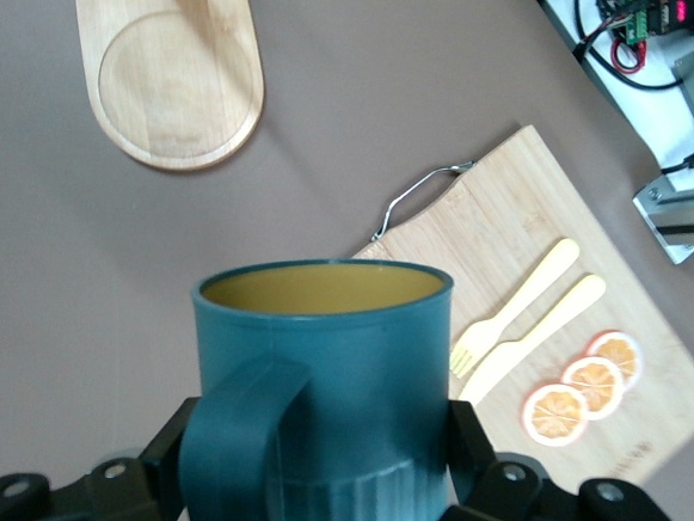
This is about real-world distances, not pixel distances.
Distance between the spot at pixel x=347, y=47 and the spot at pixel x=213, y=138 please
=> Roughly 14.2 cm in a straight line.
How far away does the spot at pixel x=213, y=138 sit from the point where this was shot?
=> Close to 37.9 cm.
what is distance of the spot at pixel x=96, y=366 to the camera
=> Approximately 37.8 cm.
